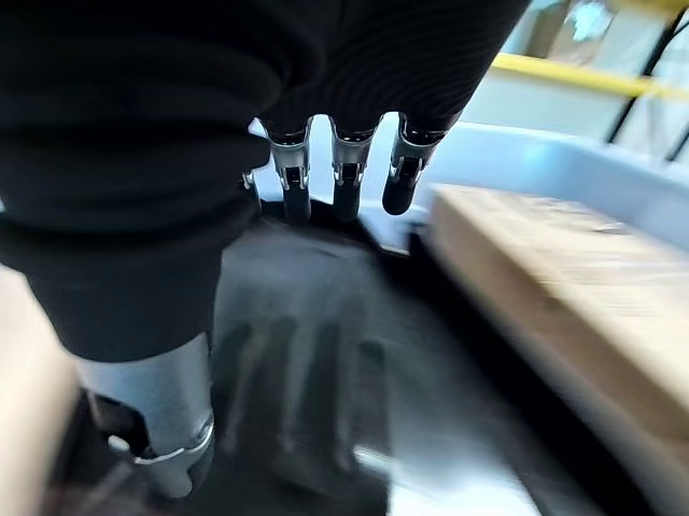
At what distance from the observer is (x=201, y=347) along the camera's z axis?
0.075 meters

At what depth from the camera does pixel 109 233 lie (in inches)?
2.01

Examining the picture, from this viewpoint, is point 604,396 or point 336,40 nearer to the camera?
point 336,40

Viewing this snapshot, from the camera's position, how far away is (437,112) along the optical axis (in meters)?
0.091

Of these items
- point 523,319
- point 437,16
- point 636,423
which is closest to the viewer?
point 437,16

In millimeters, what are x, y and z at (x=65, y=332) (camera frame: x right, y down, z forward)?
(-47, 10, 61)

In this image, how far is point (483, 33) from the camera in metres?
0.067

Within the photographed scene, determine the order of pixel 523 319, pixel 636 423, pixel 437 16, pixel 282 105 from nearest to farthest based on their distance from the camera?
pixel 437 16, pixel 282 105, pixel 636 423, pixel 523 319

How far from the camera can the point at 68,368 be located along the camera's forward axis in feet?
0.480

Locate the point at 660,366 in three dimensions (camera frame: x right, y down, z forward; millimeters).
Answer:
(119, 33, 121)

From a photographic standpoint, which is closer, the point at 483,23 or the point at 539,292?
the point at 483,23

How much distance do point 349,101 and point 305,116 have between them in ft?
0.048

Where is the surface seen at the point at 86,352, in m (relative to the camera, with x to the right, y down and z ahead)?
(-0.045, 0.015, 0.064)

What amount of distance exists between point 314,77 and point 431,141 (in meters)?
0.075

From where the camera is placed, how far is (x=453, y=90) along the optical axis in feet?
0.270

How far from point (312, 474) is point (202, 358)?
81 millimetres

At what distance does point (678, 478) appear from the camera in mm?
113

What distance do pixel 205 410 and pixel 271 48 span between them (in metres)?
0.077

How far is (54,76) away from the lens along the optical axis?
38mm

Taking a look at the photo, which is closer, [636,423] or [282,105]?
[282,105]

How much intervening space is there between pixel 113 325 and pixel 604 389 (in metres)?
0.173

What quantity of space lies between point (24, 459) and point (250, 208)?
0.128 meters

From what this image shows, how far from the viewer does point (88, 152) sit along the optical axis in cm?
4.3
